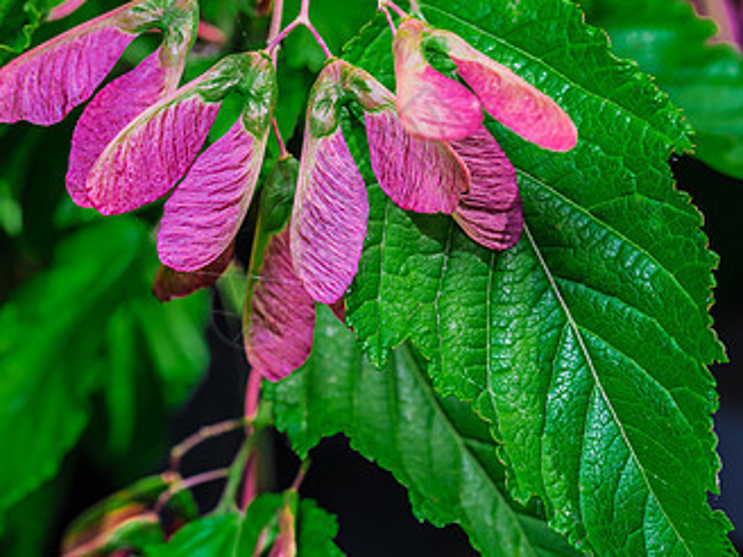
> Where along the depth axis is the magenta seed wing at pixel (329,218), counting from the camera?
Options: 12 centimeters | 18 centimeters
18 centimeters
